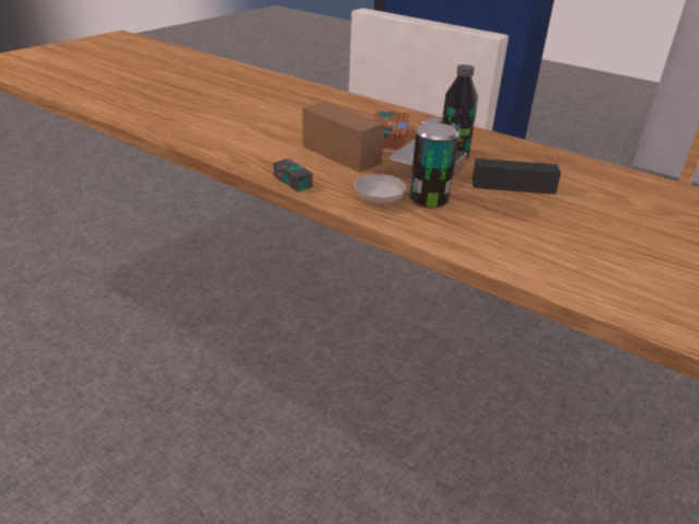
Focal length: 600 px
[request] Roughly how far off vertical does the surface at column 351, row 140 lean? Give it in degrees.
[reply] 0°
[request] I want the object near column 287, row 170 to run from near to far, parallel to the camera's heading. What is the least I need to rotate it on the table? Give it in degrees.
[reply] 40°
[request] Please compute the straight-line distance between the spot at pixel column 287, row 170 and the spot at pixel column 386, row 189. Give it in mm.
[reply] 170 millimeters
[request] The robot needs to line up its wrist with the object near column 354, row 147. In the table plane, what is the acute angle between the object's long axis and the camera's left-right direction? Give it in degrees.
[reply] 45°
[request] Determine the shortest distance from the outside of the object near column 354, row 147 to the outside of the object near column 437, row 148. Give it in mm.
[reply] 115 millimeters
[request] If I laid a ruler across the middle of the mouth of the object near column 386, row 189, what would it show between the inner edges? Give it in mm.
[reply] 82 millimeters
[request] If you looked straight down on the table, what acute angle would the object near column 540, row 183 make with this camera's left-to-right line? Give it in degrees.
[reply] 6°
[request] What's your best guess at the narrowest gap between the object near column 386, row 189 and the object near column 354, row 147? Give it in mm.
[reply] 62 millimeters
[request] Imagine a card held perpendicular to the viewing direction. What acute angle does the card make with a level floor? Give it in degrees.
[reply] 57°
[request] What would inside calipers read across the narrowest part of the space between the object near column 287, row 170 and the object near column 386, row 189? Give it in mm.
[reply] 74 millimeters
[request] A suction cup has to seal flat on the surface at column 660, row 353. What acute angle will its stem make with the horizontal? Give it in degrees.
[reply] 0°
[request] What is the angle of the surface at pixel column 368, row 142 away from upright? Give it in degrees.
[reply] 0°
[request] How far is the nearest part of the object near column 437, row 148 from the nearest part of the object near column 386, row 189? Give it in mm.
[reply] 8 millimeters
